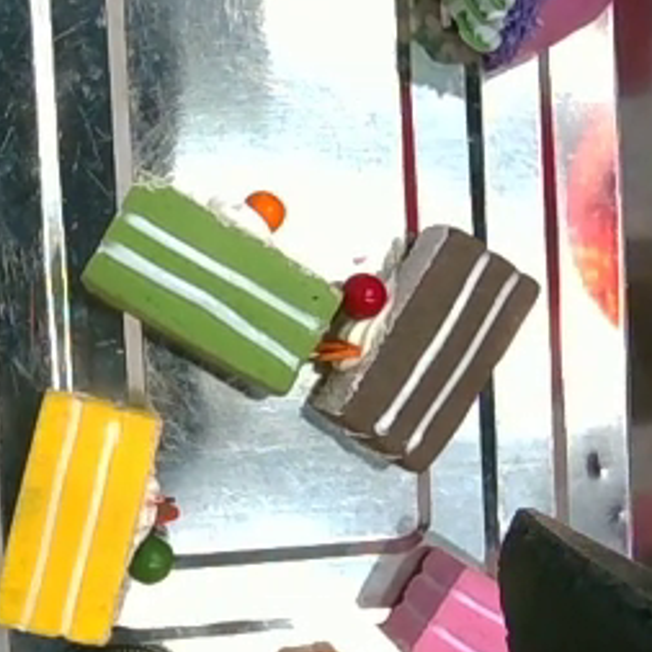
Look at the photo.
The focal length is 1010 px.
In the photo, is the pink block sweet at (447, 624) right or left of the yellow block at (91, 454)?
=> right
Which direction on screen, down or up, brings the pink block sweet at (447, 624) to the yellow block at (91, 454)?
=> up
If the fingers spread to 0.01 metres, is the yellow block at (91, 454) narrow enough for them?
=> no
